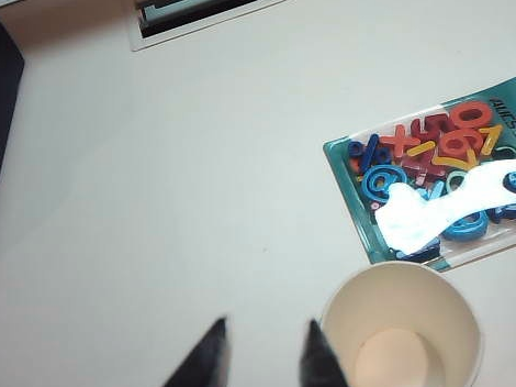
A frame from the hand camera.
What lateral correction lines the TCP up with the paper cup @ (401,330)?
61mm to the right
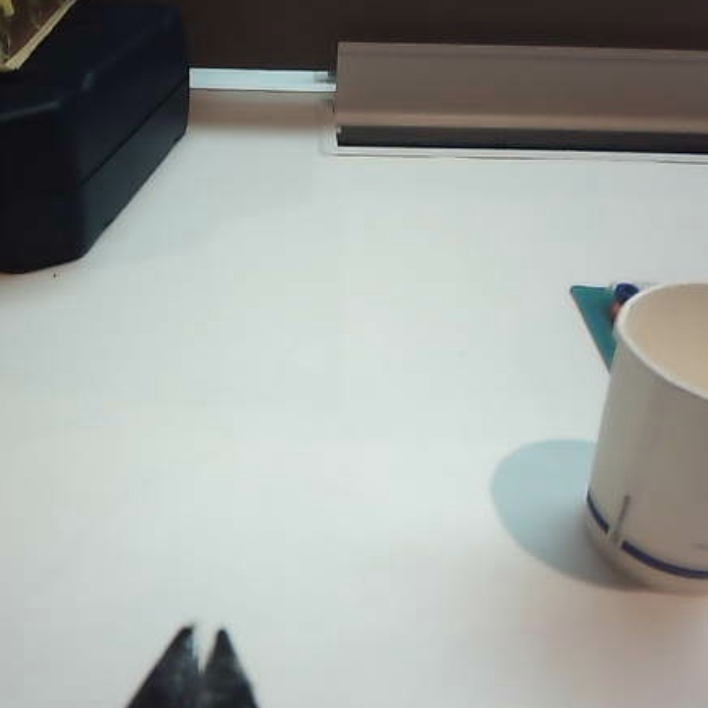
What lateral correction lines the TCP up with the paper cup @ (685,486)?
130mm to the right
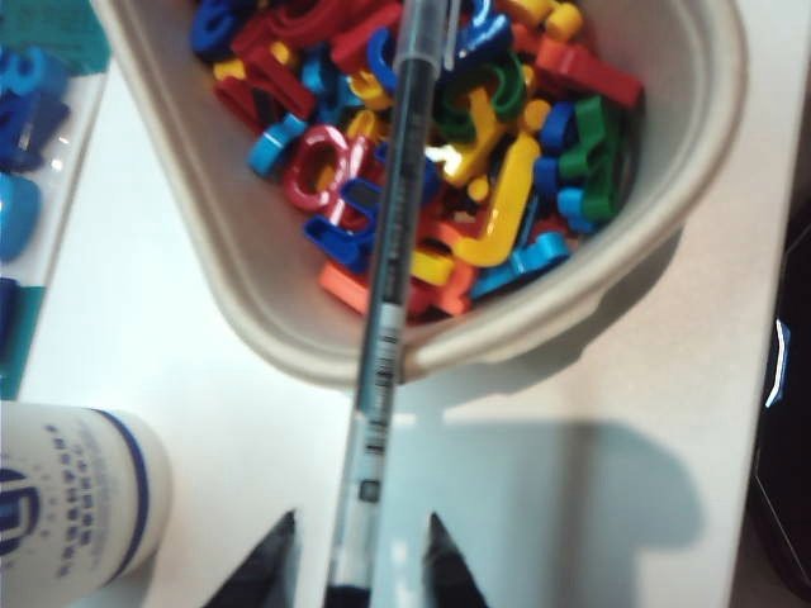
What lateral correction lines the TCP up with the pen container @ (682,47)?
58mm to the right
